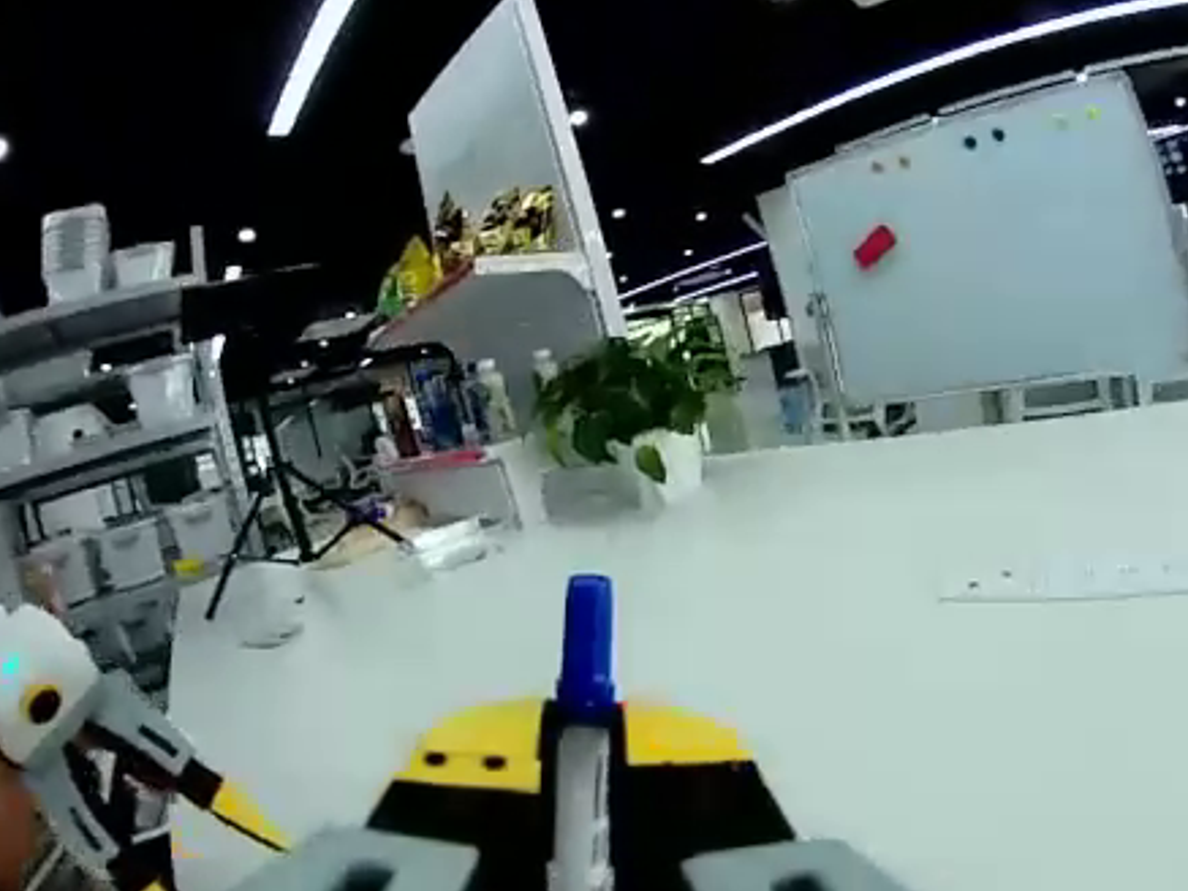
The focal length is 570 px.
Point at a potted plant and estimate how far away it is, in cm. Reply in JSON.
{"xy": [626, 403], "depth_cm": 90.6}
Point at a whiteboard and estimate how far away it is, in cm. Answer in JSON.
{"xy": [1037, 262], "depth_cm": 86.3}
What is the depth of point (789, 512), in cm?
74.7
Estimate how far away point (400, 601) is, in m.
0.780
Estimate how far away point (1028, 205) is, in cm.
83.9
